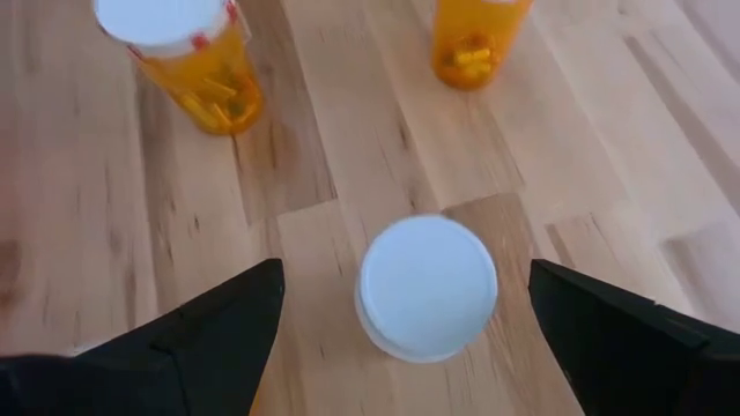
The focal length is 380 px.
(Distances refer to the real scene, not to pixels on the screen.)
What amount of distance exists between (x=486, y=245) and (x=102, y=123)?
7.92 inches

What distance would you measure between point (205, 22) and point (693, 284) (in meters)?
0.227

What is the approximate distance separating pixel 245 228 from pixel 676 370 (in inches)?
6.18

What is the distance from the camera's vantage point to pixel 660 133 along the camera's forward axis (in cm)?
19.0

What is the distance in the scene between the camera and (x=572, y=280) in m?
0.089

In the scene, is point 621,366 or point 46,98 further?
point 46,98

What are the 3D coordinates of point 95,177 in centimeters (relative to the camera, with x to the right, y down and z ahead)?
(-13.7, -1.5, 18.0)

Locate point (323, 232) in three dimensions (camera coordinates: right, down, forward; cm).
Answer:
(-2.4, 1.1, 17.2)

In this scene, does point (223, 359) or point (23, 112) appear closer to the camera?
point (223, 359)

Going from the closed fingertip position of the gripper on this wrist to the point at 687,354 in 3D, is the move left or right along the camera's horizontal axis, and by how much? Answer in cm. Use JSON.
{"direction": "right", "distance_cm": 3.8}

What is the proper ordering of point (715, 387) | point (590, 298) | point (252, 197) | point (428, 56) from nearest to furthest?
point (715, 387) → point (590, 298) → point (252, 197) → point (428, 56)

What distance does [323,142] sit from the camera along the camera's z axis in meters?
0.187

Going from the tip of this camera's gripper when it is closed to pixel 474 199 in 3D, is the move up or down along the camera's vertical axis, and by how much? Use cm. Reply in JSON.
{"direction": "up", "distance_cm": 2.3}

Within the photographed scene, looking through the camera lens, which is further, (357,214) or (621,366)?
(357,214)

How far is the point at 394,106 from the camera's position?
0.195 m

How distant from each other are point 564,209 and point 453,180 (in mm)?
54

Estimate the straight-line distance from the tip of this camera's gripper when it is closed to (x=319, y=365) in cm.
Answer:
7.1

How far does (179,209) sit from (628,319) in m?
0.176

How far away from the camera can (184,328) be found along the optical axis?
6.6cm

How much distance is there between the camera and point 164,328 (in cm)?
6.6

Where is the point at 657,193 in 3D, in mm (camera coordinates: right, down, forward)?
(135, -7, 179)

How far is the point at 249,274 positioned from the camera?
0.308 ft

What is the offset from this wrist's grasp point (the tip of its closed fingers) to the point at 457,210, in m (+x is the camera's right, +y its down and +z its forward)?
(0.027, -0.018, 0.066)

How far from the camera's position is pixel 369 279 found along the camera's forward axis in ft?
0.313

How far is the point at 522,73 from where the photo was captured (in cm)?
20.2

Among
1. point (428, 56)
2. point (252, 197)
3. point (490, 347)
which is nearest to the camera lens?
point (490, 347)

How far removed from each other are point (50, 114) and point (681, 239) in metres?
0.317
